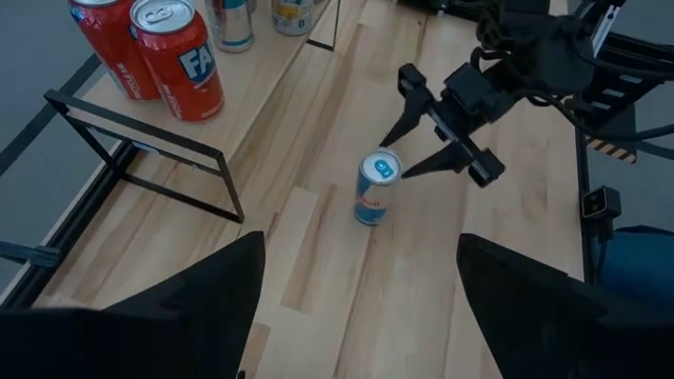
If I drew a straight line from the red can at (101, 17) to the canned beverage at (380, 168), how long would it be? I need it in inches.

12.3

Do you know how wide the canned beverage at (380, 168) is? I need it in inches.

1.8

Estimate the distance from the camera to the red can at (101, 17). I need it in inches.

11.8

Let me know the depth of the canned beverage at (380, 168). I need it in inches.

16.2

